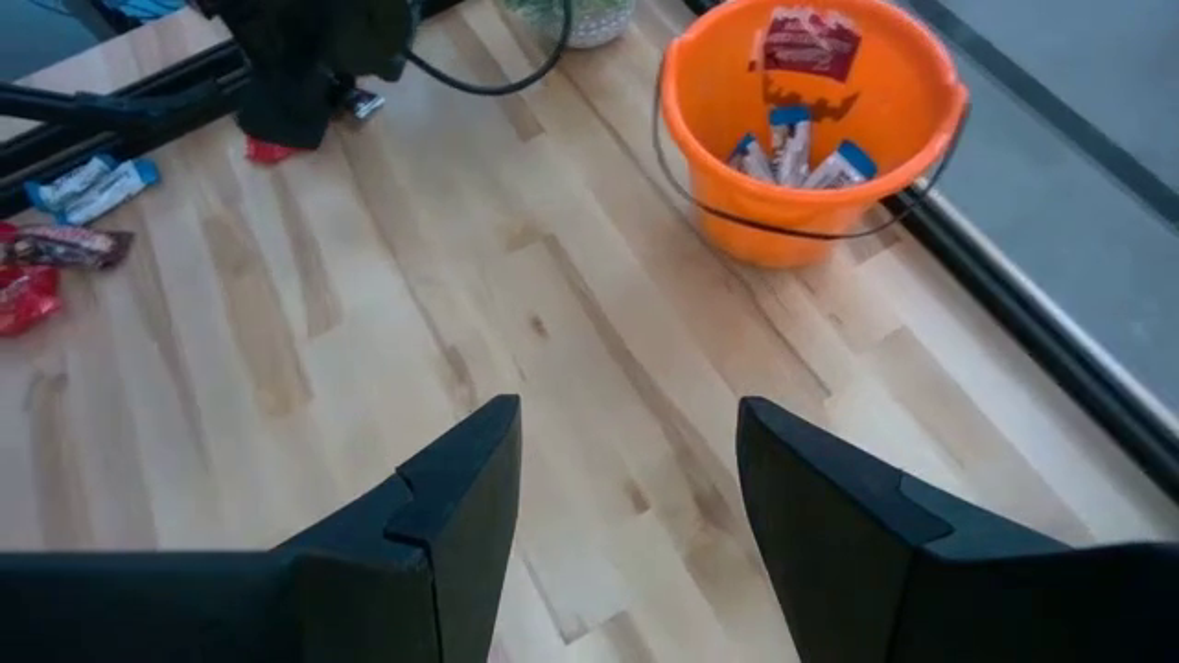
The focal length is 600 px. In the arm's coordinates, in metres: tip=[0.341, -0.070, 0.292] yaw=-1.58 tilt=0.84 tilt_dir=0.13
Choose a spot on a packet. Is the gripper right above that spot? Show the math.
Packet: at (844, 168)
Spot straight below the gripper: (677, 568)
Offset right in the image ≈ 0.133 m
Offset up in the image ≈ 0.255 m
Image right, in the arm's axes = (cos(yaw), sin(yaw)) = (cos(-1.58), sin(-1.58)) = (-0.009, -1.000)
Image up, in the arm's axes = (-sin(yaw), cos(yaw)) = (1.000, -0.009)
Move = offset right · image right + offset up · image up = 0.133 · (-0.009, -1.000) + 0.255 · (1.000, -0.009) = (0.254, -0.135) m
Target = tip + move = (0.341, -0.070) + (0.254, -0.135) = (0.595, -0.205) m
Length of the move = √(0.254² + (-0.135)²) = 0.288 m
Lined up (within 0.02 m)? 0.288 ≥ 0.02, so no
